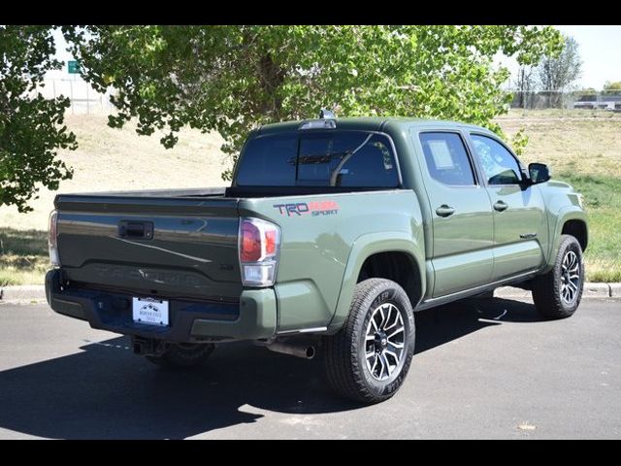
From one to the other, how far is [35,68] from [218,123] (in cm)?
289

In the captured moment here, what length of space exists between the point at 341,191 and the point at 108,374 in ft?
7.45

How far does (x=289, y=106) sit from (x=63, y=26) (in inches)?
144

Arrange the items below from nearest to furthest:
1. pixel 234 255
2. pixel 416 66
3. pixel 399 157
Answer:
pixel 234 255 → pixel 399 157 → pixel 416 66

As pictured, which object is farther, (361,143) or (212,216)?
(361,143)

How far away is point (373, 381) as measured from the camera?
5195 mm

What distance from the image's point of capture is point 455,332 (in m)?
7.35

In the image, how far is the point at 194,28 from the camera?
1081 centimetres

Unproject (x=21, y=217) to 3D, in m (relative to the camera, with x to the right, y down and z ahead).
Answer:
(-6.92, -0.36, 18.89)

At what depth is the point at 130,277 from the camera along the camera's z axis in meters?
5.00

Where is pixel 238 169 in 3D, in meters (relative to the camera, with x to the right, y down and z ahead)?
(-0.61, -0.54, 6.69)

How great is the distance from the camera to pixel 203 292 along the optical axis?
4695 mm

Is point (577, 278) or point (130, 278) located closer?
point (130, 278)

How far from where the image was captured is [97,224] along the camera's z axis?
5.10 metres

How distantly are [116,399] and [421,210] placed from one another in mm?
2530

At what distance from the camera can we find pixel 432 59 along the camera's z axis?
10766mm

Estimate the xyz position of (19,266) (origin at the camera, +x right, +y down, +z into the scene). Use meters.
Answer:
(-4.05, 0.47, 10.98)

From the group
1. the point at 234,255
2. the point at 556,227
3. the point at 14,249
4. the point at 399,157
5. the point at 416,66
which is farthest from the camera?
the point at 14,249

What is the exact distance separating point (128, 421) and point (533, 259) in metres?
3.99

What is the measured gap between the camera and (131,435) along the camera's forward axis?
4.70m

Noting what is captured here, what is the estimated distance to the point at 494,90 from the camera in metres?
11.5

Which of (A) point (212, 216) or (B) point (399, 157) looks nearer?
(A) point (212, 216)

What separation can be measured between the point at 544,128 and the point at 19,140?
32.6 metres
